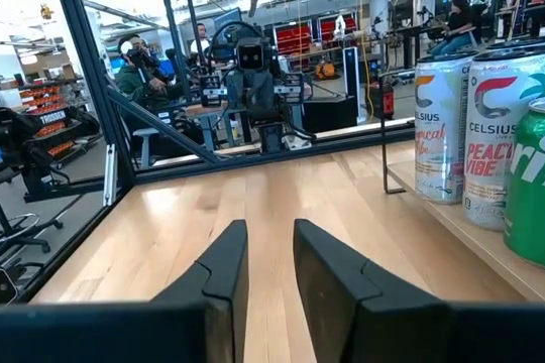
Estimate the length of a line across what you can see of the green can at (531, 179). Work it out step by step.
True span ~ 12.1 cm
Opposite edges: (531, 101), (531, 262)
Apparent span = 262 - 101 = 161 px
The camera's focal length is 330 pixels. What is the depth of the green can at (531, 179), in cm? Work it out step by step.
Distance from the camera = focal length * true span / apparent span = 330 * 12.1 / 161 = 24.8 cm
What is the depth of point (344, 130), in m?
0.774
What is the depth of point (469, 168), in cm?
30.3
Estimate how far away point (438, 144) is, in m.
0.342
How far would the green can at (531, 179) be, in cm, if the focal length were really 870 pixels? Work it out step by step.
Distance from the camera = focal length * true span / apparent span = 870 * 12.1 / 161 = 65.4 cm
